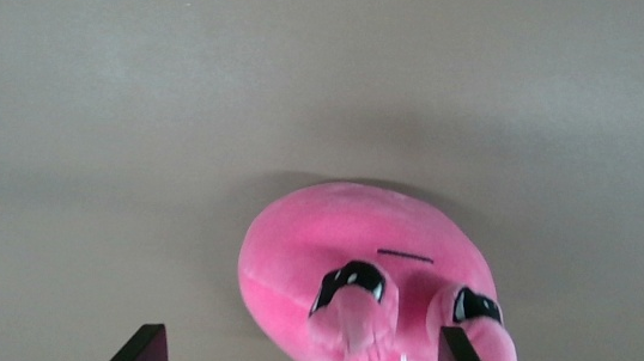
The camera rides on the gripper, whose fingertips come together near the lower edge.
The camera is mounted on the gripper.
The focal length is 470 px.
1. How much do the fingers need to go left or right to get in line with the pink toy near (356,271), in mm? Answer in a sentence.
The off-center distance of the pink toy near (356,271) from the gripper centerline is 23 mm to the right.
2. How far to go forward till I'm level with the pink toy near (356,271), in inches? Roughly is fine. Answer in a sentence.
Along where the gripper points, the separation between its tips and the pink toy near (356,271) is 3 in.
